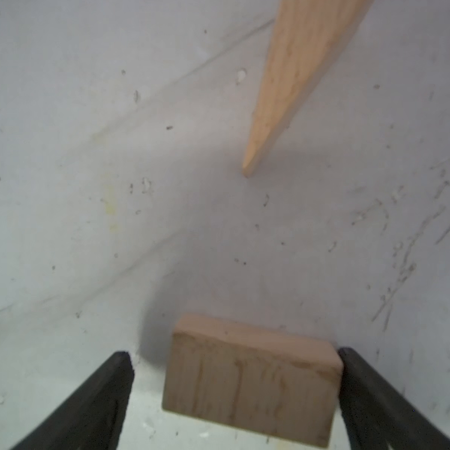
The horizontal and vertical correction to target the tan wedge at pixel 295,71 is 0.9 in right and 3.6 in up.
Viewed through the wrist-mounted camera, the tan block at pixel 249,385 is displaced vertically from the gripper's boresight by 0.1 in down.
The tan wedge at pixel 295,71 has a depth from the camera of 3.5 in.
